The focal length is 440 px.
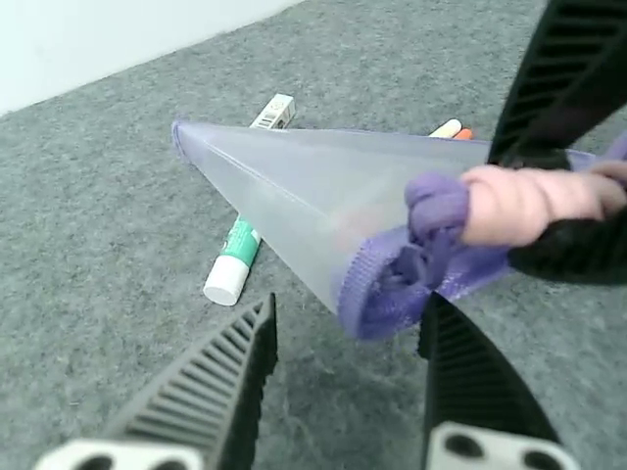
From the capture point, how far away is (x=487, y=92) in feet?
1.17

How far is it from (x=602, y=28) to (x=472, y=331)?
71 millimetres

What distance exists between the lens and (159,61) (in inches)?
17.00

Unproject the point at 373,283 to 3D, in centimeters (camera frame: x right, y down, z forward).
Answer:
(1.6, 1.2, 11.1)

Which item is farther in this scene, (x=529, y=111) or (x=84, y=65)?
(x=84, y=65)

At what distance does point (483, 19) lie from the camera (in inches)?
17.00

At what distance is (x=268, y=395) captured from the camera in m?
0.21

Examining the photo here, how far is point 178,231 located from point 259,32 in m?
0.27

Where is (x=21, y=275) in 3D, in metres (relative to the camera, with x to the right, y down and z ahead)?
(-0.181, 0.025, 0.276)

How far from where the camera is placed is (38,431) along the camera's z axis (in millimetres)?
214

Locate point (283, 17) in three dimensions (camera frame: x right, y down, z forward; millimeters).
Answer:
(-30, -231, 472)

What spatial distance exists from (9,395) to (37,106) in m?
0.28

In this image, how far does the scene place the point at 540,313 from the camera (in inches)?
9.12

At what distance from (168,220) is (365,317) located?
21.1 cm

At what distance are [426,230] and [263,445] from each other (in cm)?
15.3

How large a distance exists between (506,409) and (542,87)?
0.07 meters

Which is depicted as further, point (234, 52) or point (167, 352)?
point (234, 52)

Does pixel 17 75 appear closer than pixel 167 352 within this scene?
No

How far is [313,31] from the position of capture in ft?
1.46

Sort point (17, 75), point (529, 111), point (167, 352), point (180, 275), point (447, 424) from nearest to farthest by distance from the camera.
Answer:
1. point (447, 424)
2. point (529, 111)
3. point (167, 352)
4. point (180, 275)
5. point (17, 75)

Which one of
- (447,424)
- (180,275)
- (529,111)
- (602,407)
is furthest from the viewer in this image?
(180,275)

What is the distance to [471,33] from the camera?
1.367ft

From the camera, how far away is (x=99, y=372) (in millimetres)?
231
